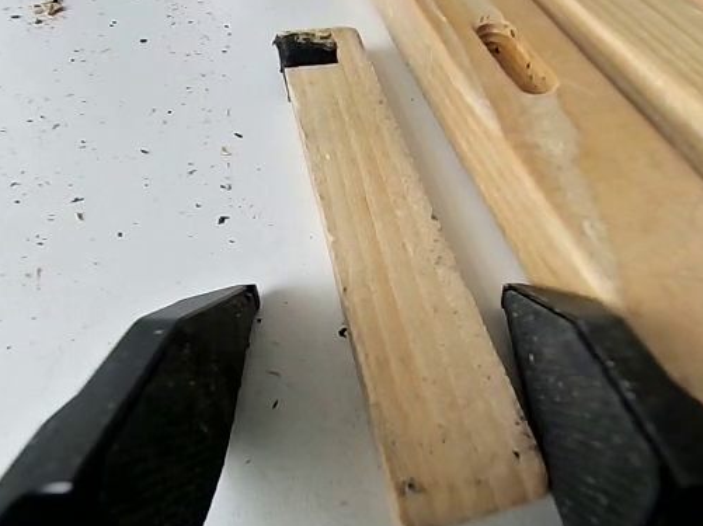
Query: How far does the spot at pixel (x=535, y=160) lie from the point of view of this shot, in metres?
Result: 0.099 metres
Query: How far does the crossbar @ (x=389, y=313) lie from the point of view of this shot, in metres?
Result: 0.087 metres
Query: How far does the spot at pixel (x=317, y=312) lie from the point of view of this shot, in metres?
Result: 0.095 metres
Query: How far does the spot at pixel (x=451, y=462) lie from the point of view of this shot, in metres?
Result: 0.073 metres
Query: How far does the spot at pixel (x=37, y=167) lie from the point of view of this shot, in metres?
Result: 0.121 metres
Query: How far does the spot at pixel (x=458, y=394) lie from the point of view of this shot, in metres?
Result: 0.080 metres
